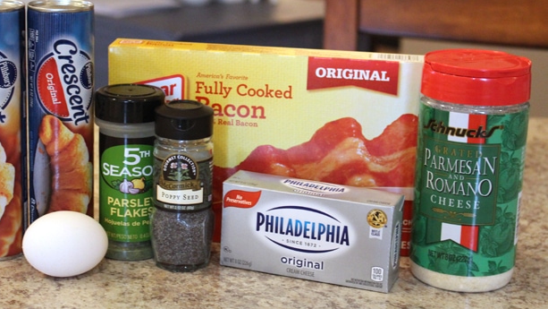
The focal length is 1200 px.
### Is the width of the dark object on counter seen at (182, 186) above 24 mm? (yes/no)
yes

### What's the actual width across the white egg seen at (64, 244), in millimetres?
~55 mm

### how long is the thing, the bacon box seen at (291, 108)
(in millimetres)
~219 mm

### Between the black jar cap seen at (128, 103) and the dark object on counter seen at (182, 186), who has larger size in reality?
the dark object on counter

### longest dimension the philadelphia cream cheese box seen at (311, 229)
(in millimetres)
~117 mm

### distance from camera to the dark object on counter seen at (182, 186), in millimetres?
~783 mm

